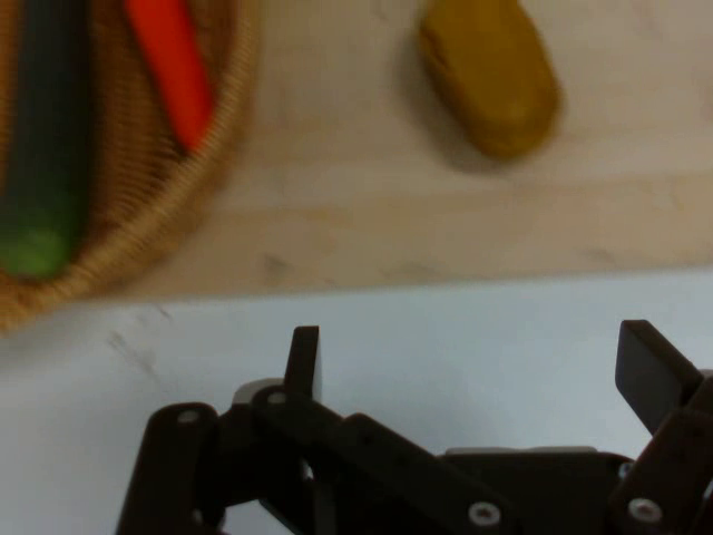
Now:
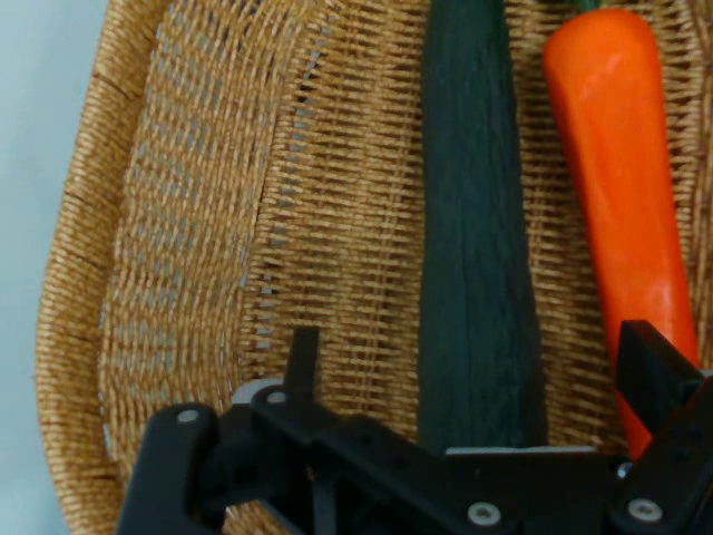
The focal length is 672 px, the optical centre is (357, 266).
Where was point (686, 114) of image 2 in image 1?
out of view
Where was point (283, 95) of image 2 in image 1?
out of view
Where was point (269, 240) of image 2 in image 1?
out of view
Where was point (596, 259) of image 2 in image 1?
[145, 33]
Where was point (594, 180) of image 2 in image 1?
out of view
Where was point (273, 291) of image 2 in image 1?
out of view
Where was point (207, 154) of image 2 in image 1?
out of view
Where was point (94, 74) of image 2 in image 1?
out of view
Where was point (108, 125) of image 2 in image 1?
out of view
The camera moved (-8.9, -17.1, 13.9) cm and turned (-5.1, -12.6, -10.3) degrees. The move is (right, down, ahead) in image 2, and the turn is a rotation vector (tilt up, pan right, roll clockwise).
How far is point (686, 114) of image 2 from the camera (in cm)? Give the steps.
Match in image 1: out of view, so can't triangulate
Estimated depth ≈ 26.0 cm
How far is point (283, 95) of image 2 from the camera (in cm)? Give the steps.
Match in image 1: out of view, so can't triangulate
Estimated depth ≈ 30.9 cm
